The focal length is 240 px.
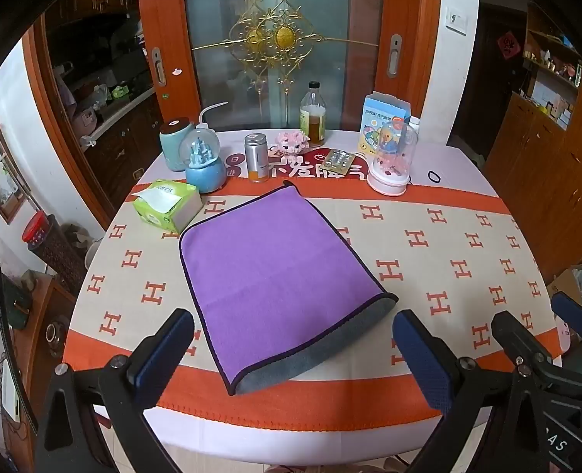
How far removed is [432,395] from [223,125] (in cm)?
94.6

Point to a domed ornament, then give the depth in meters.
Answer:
(393, 160), 0.487 meters

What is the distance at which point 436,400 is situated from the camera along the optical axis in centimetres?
6.2

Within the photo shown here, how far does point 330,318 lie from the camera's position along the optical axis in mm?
349

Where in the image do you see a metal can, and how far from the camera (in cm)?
[257,158], 52.0 cm

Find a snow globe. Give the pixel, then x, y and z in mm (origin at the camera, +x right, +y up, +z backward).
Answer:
[204,168], at (-195, 156, -502)

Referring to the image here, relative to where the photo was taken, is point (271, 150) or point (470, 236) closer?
point (470, 236)

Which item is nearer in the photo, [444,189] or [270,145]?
[444,189]

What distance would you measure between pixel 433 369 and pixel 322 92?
33.54 inches

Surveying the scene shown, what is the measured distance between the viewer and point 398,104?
0.509 m

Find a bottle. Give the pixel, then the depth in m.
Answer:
[314,114], 0.597 m

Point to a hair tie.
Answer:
(433, 176)

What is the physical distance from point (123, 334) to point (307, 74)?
0.862 m

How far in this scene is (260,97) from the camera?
29.09 inches

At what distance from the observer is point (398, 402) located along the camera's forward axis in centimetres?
25.9

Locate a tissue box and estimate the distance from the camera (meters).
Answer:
[167,210], 0.424 meters

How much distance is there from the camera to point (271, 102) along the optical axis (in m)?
0.753

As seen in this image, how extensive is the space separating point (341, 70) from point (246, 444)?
0.967 m

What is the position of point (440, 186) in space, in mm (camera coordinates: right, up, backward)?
(423, 145, -571)

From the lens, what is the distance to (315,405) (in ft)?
0.877

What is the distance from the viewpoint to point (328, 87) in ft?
2.286

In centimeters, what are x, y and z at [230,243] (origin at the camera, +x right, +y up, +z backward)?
(-11.5, -1.2, -44.2)

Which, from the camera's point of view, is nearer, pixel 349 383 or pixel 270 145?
pixel 349 383
